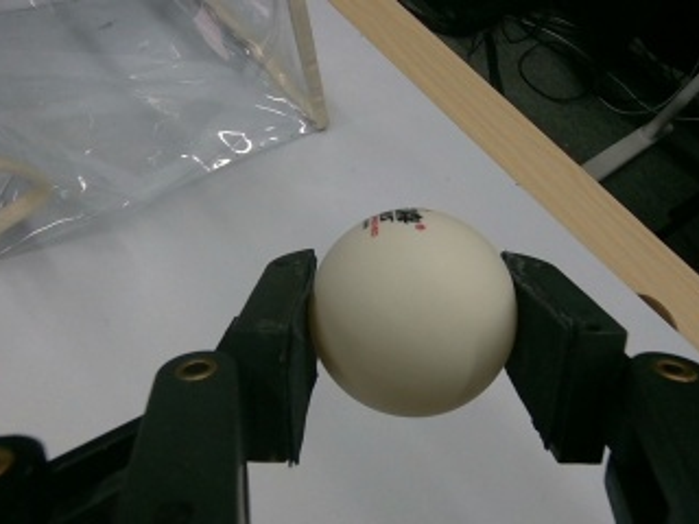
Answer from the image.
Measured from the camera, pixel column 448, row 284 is eight centimetres away.
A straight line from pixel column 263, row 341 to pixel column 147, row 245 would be twenty-four centimetres long.
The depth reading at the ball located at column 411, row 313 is eight centimetres.
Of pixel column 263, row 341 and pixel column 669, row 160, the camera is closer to pixel column 263, row 341.
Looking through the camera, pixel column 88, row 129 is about thirty-two centimetres away.
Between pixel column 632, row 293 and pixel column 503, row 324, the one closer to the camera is pixel column 503, row 324.
